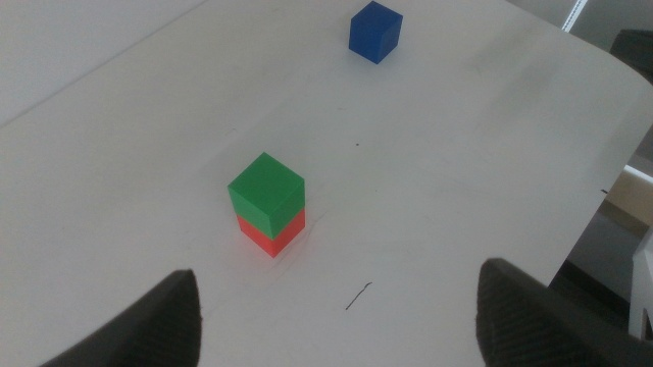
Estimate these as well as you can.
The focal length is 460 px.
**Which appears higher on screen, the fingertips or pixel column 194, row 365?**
the fingertips

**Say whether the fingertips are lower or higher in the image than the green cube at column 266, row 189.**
lower

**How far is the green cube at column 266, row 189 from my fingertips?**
307 millimetres

